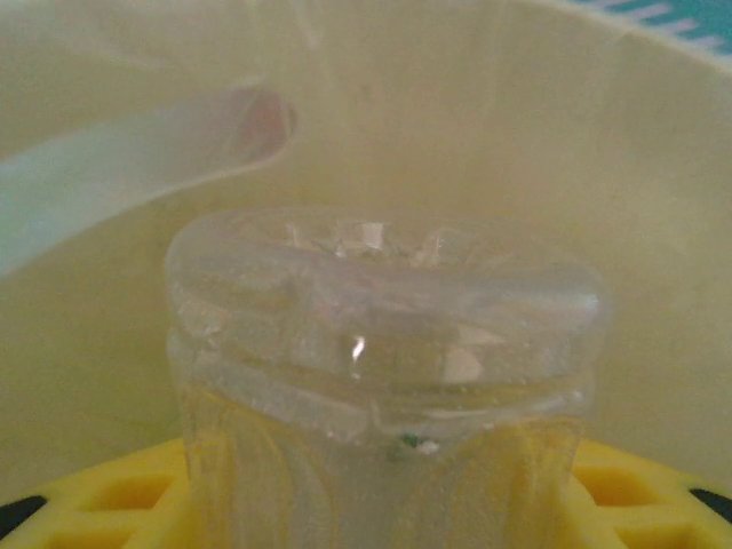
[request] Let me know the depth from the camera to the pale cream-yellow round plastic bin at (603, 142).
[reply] 0.114 metres
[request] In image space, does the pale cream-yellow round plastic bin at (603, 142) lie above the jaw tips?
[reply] yes
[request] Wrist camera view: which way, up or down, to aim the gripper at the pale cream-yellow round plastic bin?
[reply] up
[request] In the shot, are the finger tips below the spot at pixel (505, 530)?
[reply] no
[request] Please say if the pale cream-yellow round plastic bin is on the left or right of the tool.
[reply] right
